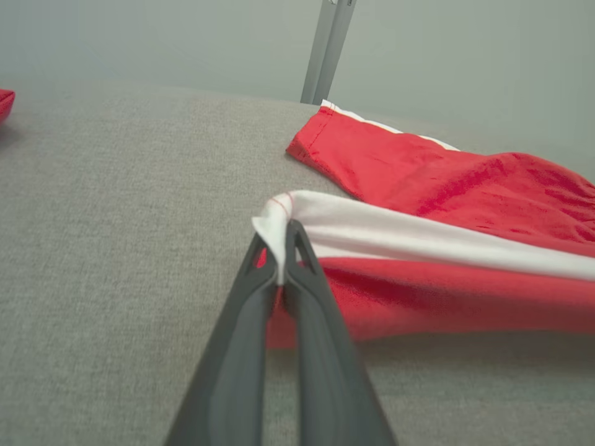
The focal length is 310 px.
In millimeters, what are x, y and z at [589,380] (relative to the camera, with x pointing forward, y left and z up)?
(193, -179, -97)

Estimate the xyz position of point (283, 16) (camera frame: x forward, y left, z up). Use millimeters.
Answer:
(599, 28, 424)

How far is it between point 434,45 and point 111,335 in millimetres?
829

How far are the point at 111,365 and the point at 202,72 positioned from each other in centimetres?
65.7

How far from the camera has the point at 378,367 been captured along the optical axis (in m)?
0.17

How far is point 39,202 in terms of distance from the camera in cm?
17.9

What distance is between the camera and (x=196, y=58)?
2.023 ft

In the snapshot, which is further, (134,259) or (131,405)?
(134,259)

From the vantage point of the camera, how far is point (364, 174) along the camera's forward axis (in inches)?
10.94

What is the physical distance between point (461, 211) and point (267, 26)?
0.56 meters

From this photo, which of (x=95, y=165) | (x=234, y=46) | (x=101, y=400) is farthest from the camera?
(x=234, y=46)

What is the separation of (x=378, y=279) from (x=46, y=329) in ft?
0.51

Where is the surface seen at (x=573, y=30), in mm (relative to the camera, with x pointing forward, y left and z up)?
(725, -663, 461)

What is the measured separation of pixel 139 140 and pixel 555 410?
0.34 meters

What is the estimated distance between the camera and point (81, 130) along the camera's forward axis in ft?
0.81

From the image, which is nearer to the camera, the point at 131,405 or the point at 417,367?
the point at 131,405

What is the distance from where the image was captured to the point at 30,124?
0.24 meters

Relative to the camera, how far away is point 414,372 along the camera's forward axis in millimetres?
168

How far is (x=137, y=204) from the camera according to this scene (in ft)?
0.65

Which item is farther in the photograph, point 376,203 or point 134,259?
point 376,203

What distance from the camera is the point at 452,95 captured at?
0.79 metres

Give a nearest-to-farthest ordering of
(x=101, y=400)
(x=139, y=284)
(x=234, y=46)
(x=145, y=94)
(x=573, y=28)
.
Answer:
(x=101, y=400), (x=139, y=284), (x=145, y=94), (x=234, y=46), (x=573, y=28)

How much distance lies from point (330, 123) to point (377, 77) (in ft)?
1.60
